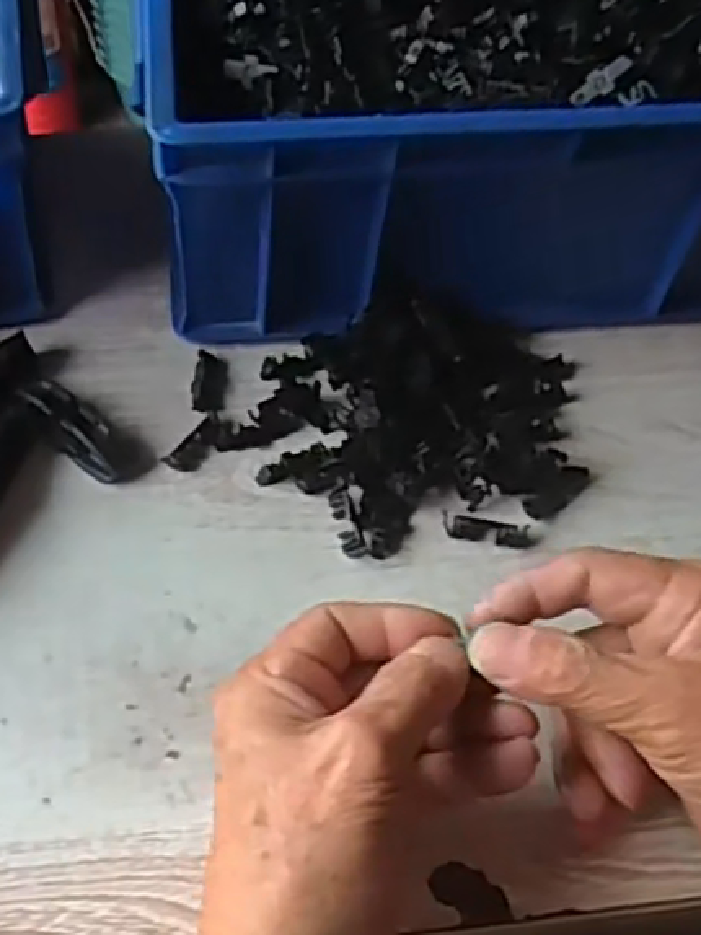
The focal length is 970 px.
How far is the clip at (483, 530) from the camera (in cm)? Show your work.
Opposite edges: (443, 523), (539, 538)
True size ≈ 4.2 cm
Size in pixels = √((539 − 443)² + (538 − 523)²) = 97 px
Depth = focal length × true size / size in pixels = 970 × 4.2 / 97 = 42.0 cm
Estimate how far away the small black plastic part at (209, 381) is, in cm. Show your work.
Opposite edges: (215, 355), (203, 413)
True size ≈ 2.9 cm
Size in pixels = √((215 − 203)² + (413 − 355)²) = 59 px
Depth = focal length × true size / size in pixels = 970 × 2.9 / 59 = 47.7 cm
